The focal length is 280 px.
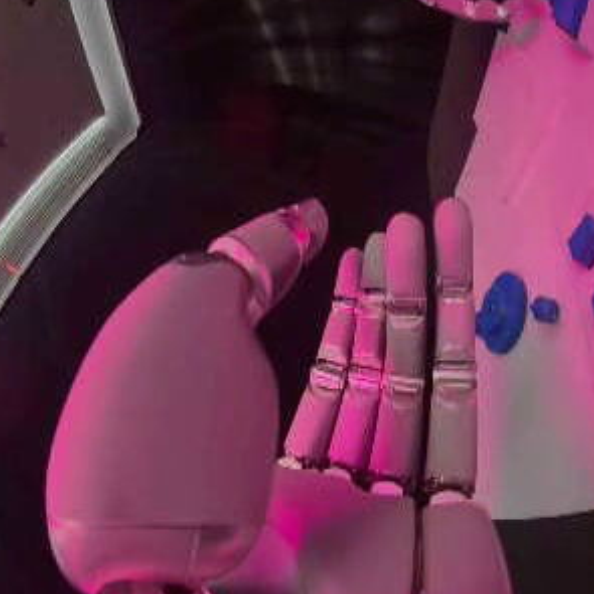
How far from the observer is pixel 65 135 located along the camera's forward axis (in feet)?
3.296

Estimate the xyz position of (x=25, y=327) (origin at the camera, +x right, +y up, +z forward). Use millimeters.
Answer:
(-1163, -96, 789)

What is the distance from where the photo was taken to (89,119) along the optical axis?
3.603 ft

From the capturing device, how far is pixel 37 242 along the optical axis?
0.948m

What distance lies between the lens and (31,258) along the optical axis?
3.072ft

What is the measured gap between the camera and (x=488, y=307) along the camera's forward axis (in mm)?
226

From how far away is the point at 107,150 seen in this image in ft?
3.960

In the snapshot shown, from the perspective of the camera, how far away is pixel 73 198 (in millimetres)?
1087

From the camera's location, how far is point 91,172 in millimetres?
1150

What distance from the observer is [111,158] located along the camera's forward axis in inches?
48.81
